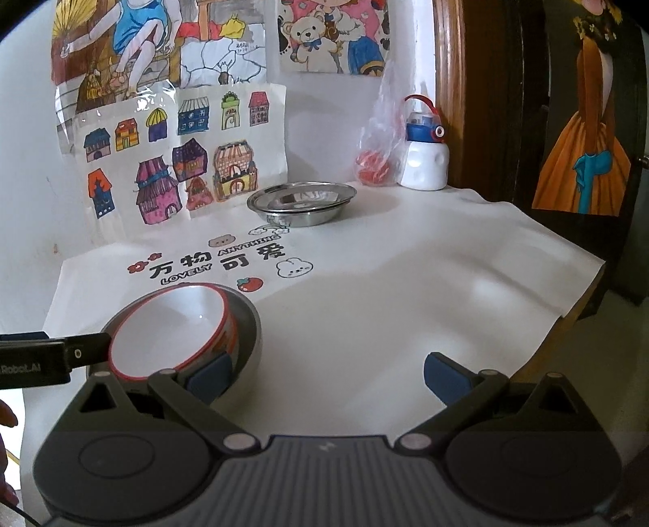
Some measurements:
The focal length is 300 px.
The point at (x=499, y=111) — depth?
57.0 cm
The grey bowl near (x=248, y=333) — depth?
17.5 cm
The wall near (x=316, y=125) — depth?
52.7 cm
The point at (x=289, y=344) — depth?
23.6 cm
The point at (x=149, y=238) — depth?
42.0 cm
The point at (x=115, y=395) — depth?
6.2 cm
